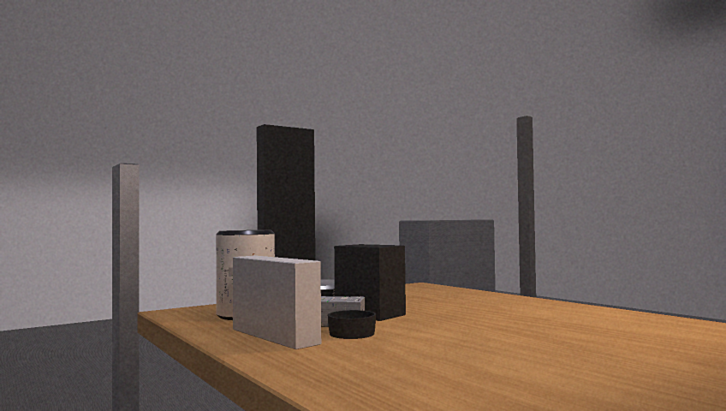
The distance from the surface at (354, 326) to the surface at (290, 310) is 73 mm.
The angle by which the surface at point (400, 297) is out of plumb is 0°.
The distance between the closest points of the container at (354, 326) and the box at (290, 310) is 27 mm.
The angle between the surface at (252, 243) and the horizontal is 90°.
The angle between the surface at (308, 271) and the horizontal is 90°.
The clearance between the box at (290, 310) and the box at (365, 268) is 112 mm.
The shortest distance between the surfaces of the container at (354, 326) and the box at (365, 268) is 49 mm.
